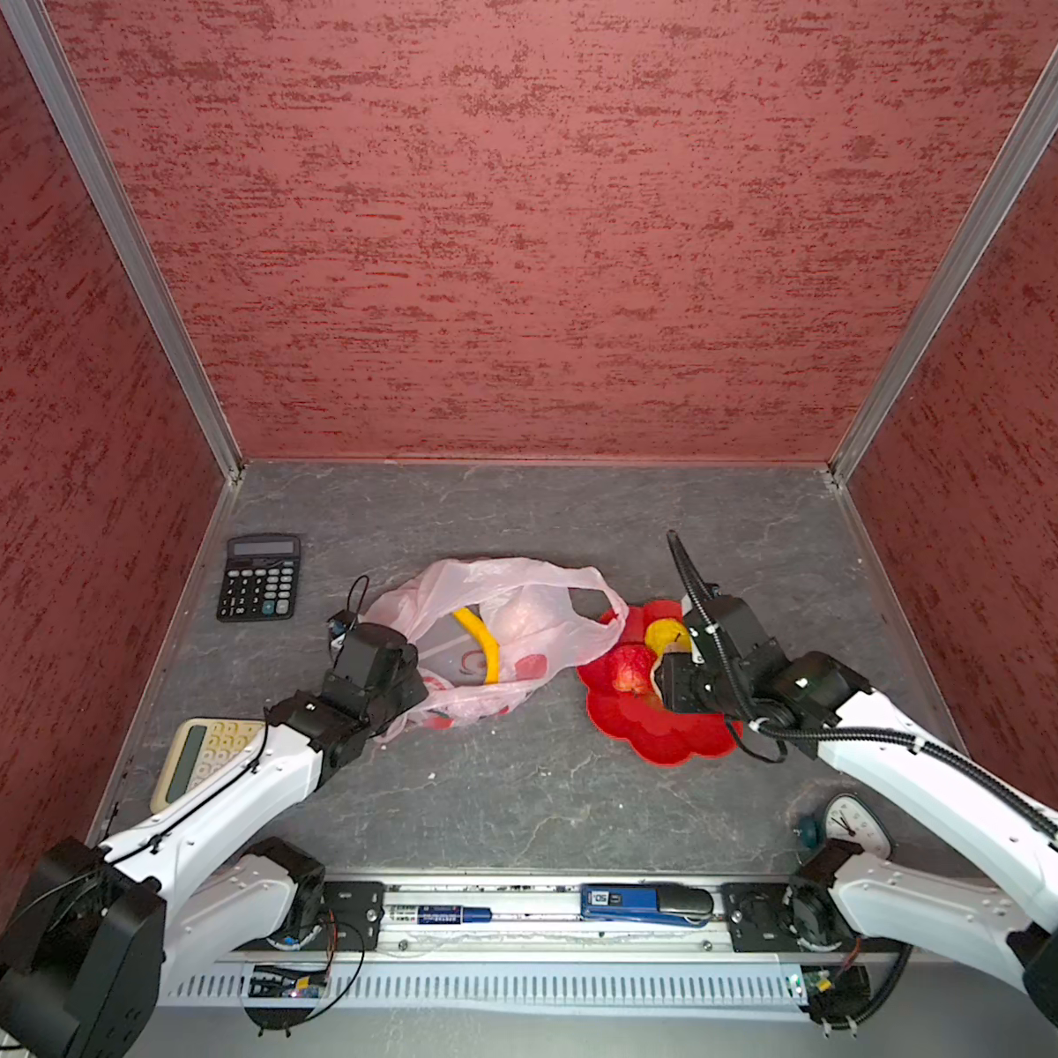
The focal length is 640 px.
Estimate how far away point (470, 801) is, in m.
0.844
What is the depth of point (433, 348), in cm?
106.9
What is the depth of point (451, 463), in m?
1.251
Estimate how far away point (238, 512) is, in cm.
116.0
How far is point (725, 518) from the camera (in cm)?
116.2
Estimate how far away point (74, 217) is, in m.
0.831
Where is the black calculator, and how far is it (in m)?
(260, 579), 1.039 m
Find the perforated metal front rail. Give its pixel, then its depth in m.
(212, 993), 0.710 m
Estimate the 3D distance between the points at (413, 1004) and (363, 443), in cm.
88.4
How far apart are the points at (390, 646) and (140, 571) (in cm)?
52.6
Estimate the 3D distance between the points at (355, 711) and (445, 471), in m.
0.650
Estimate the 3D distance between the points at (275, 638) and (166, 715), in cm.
17.9
